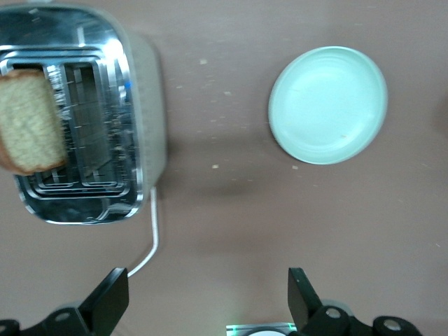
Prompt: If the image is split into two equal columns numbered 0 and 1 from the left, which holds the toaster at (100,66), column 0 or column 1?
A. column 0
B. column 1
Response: A

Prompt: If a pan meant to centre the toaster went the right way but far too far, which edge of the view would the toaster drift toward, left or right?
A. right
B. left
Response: A

